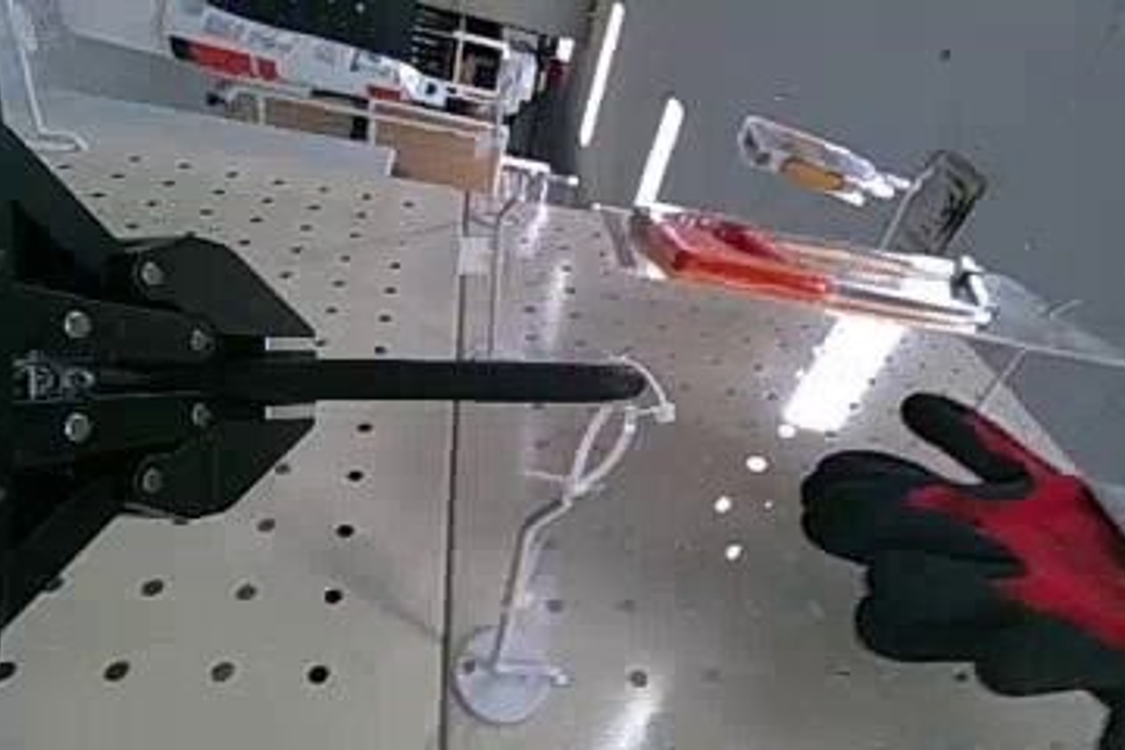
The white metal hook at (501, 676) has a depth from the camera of 0.232 m.
